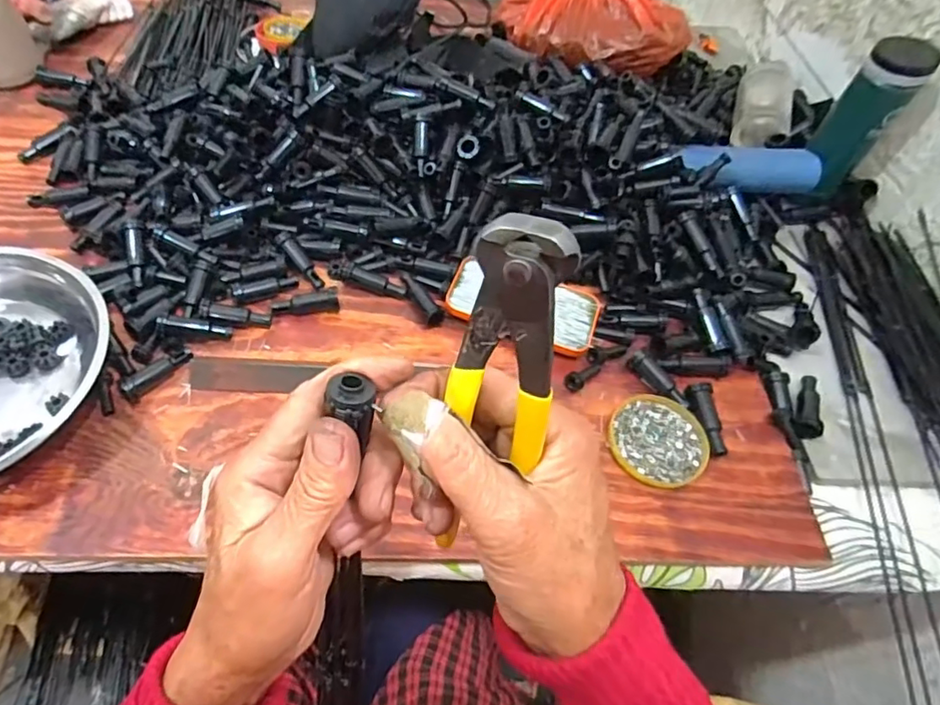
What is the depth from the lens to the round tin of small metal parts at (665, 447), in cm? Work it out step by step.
Edges: (606, 441), (709, 441)
Actual span parallel to the image plane ~ 9.0 cm
Apparent span = 709 - 606 = 103 px
Focal length ~ 580 px
Depth = focal length * actual span / apparent span = 580 * 9.0 / 103 = 50.7 cm
